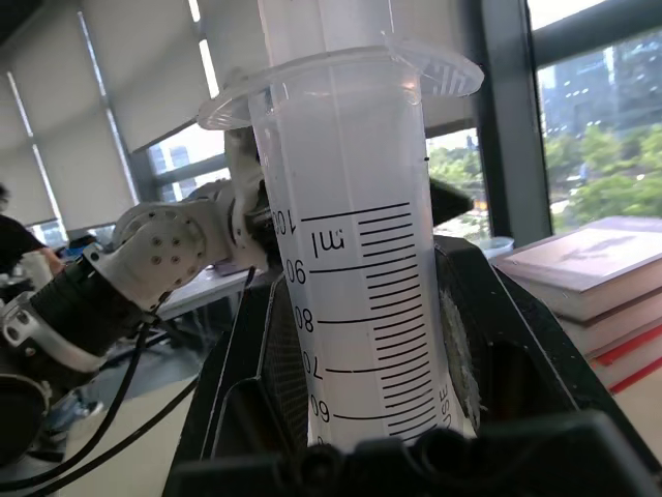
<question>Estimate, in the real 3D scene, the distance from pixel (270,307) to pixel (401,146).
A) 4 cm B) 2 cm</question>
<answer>A</answer>
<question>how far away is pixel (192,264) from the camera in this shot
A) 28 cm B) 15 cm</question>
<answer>A</answer>
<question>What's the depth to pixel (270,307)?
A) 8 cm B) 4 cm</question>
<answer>A</answer>
